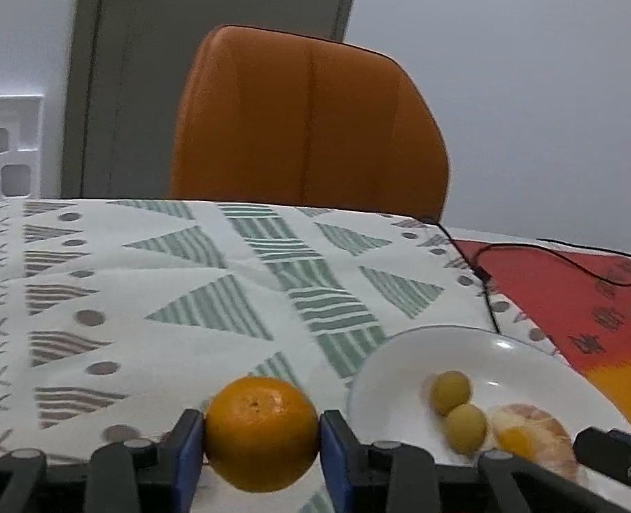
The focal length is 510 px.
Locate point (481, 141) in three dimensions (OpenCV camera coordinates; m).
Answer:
(0.407, -0.283, 1.183)

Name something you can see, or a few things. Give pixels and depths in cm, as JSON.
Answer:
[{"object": "orange chair", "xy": [311, 118], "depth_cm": 78.8}, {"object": "white plate", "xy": [510, 358], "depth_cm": 32.4}, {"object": "peeled citrus", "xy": [537, 440], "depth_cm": 27.6}]

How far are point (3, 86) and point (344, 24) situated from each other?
1161mm

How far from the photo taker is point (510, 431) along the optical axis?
0.927 ft

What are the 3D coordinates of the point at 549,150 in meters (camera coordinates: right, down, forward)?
(0.505, -0.233, 0.999)

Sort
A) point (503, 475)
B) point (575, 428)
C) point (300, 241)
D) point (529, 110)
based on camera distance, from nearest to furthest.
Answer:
1. point (503, 475)
2. point (575, 428)
3. point (300, 241)
4. point (529, 110)

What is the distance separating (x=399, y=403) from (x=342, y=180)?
59.5cm

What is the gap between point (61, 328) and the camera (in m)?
0.276

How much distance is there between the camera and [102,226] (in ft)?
1.293

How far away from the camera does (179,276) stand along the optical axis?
357 mm

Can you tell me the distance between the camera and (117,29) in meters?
1.382

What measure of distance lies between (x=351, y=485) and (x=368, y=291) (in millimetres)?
318

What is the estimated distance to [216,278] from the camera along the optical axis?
0.367 m

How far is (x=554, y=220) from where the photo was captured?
99.6 centimetres

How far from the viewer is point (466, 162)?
1.228 m

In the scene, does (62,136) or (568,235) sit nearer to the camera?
(568,235)

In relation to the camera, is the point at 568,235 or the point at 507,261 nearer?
the point at 507,261

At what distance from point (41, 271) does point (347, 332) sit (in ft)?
0.721
